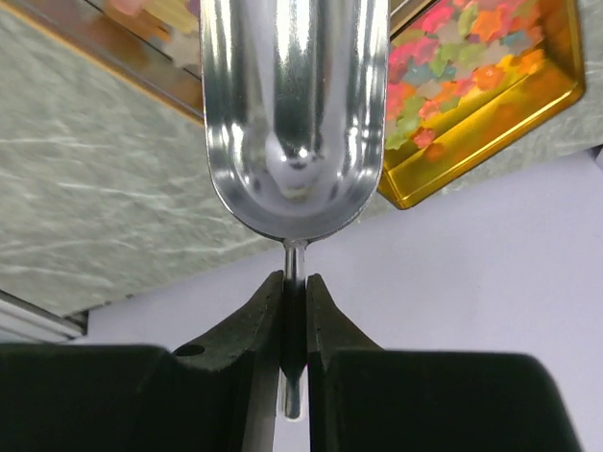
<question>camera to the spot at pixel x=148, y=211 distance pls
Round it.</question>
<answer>35 cm</answer>
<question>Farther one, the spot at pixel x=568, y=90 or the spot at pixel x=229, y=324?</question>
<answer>the spot at pixel x=568, y=90</answer>
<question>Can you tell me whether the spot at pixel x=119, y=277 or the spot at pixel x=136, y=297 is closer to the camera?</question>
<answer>the spot at pixel x=119, y=277</answer>
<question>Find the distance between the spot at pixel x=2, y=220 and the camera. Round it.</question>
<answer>31 cm</answer>
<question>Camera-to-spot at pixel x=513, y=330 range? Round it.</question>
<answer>40 cm</answer>
